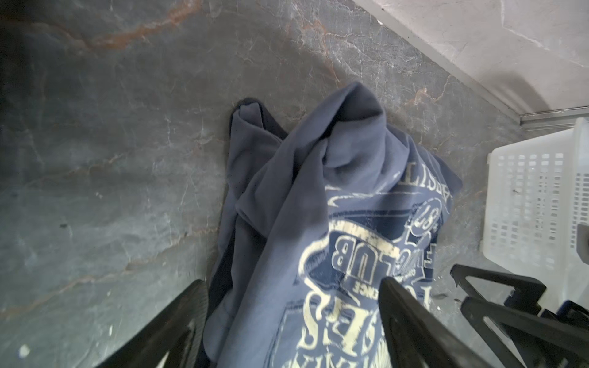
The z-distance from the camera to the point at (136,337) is 0.063 m.
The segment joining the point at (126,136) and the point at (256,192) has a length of 0.082 m.
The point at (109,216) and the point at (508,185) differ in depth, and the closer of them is the point at (109,216).
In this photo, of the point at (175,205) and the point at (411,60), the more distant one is the point at (411,60).
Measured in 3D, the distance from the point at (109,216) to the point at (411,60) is 0.335 m.
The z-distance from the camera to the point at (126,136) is 0.122 m.
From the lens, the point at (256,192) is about 0.135 m away.
